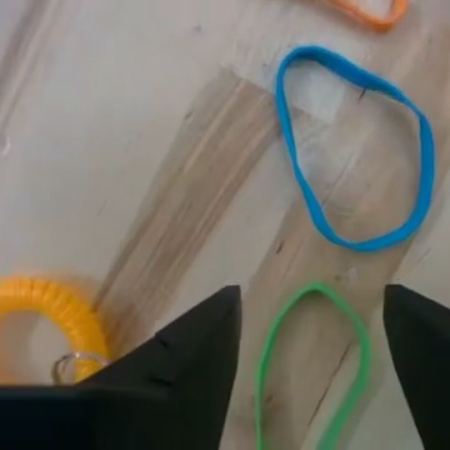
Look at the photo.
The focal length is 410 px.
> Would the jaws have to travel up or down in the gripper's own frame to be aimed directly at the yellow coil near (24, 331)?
down
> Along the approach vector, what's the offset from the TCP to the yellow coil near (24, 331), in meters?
0.014 m
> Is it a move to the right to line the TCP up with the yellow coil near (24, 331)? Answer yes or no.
no
